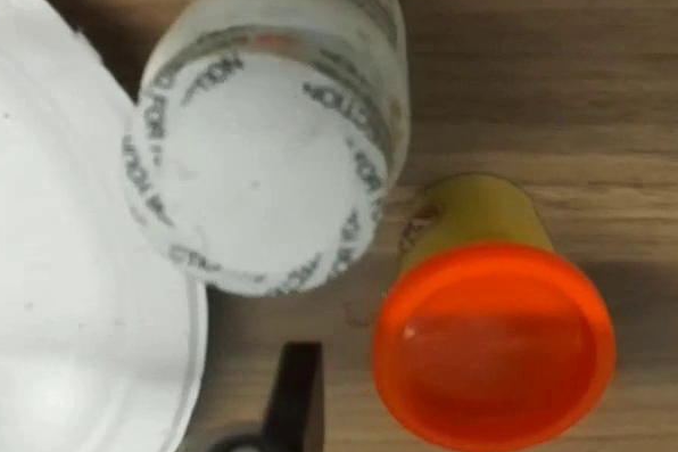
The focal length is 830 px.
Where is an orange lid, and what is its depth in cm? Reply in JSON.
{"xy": [496, 334], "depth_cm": 17.5}
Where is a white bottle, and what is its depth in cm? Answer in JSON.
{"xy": [264, 148], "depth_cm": 12.0}
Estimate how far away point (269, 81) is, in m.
0.116
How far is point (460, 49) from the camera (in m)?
0.197
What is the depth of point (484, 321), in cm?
17.3
